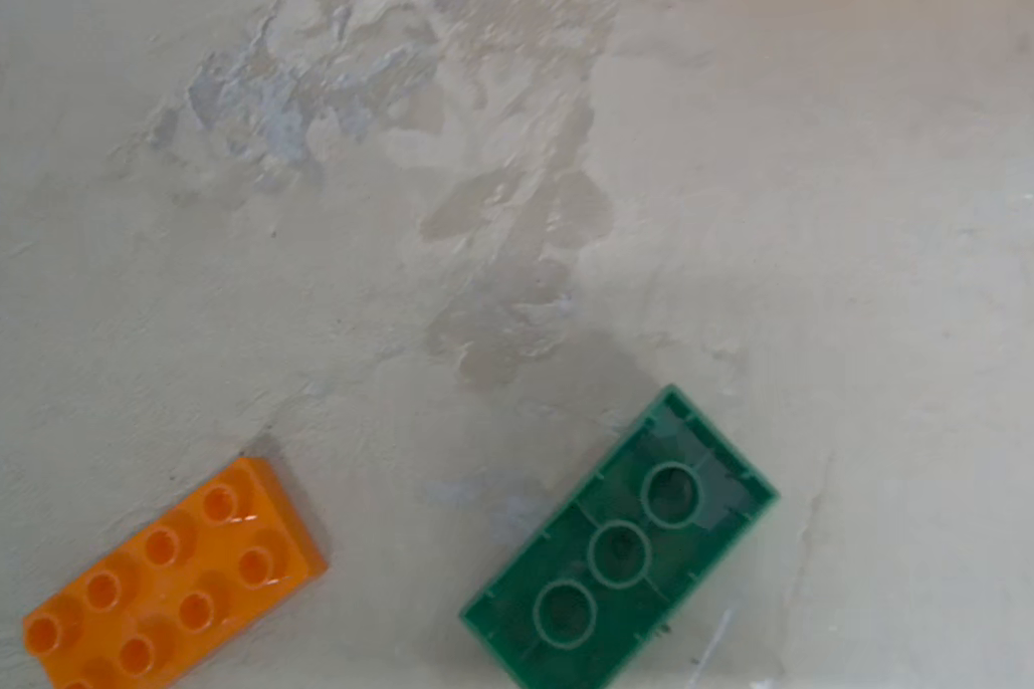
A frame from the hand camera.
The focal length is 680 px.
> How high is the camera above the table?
The camera is at 6.5 inches.
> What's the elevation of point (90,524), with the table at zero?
It's 0.0 inches up.
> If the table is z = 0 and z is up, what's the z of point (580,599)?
It's 0.7 inches up.
